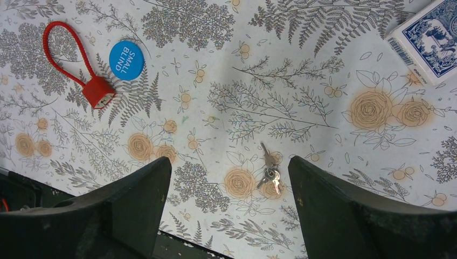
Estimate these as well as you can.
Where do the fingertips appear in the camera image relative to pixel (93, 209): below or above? Above
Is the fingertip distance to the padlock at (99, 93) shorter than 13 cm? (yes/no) No
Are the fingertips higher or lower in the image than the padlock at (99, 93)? Lower
